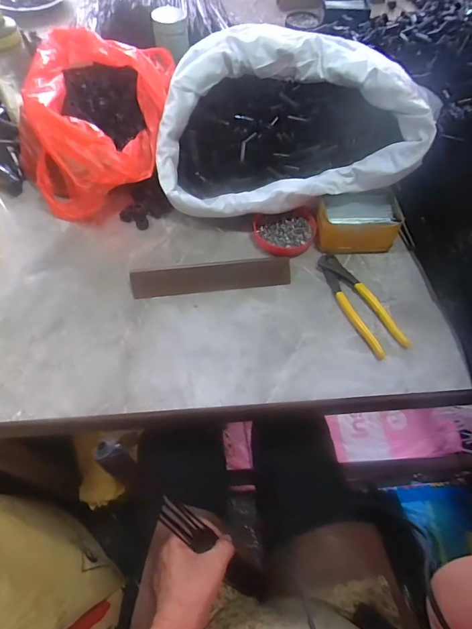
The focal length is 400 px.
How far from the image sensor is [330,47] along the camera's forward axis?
0.59 metres

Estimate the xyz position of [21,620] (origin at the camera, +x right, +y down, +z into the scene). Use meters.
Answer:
(-0.344, 0.490, 0.635)

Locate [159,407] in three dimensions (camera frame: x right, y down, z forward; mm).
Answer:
(-90, 109, 464)

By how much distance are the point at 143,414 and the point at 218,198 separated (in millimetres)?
320

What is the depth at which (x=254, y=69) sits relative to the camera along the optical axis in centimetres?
59.4

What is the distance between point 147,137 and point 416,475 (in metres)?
1.15

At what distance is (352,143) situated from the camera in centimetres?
58.4

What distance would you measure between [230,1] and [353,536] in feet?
4.15

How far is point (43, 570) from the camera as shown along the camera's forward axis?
2.290 ft

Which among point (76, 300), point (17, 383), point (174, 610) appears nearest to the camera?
point (174, 610)

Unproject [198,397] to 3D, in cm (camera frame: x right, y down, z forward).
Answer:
(-4.4, 9.8, 47.1)

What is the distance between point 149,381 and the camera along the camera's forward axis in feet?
1.58

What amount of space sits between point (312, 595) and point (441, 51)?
3.005 ft

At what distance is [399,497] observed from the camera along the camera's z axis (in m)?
1.15

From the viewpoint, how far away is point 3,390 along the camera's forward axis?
0.47 m

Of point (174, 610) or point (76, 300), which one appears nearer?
point (174, 610)

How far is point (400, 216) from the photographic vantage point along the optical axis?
1.874 feet

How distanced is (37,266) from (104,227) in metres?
0.11

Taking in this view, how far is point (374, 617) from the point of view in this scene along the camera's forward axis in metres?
0.48

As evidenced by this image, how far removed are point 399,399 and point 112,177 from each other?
0.49 m

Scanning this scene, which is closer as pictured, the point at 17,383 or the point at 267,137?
the point at 17,383

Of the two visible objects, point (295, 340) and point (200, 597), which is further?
point (295, 340)

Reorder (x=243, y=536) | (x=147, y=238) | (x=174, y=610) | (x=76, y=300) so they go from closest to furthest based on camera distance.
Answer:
(x=174, y=610) → (x=76, y=300) → (x=147, y=238) → (x=243, y=536)
